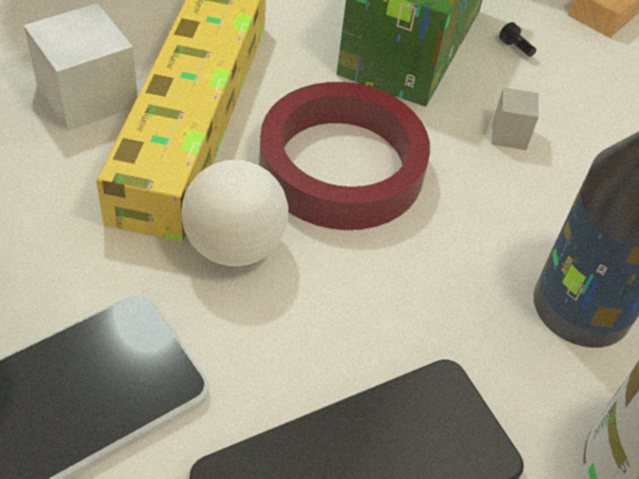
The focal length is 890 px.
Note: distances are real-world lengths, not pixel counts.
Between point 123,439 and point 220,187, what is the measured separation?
13.2 cm

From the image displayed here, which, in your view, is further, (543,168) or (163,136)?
(543,168)

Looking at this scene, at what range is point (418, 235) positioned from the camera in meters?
0.514

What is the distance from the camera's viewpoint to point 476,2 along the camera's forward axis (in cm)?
62.2

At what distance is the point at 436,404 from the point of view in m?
0.436

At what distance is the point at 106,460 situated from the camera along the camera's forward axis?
413mm

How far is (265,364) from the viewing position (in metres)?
0.452

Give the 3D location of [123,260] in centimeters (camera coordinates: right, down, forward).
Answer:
(-10.7, 1.2, 48.5)

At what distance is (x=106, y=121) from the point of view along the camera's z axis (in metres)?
0.551

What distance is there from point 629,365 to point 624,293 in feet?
0.182

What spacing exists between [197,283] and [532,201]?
0.688ft

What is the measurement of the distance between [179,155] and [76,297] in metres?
0.094

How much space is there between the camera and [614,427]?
38.9 cm

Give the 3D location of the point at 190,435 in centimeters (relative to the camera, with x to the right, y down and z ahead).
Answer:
(-6.1, 9.4, 42.4)

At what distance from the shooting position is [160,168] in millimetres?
478

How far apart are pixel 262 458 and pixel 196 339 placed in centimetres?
7.8

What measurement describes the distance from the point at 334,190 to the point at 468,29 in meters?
0.208

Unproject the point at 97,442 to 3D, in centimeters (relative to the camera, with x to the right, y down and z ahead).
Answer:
(-10.2, 9.3, 40.9)

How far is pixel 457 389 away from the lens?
44.3 centimetres
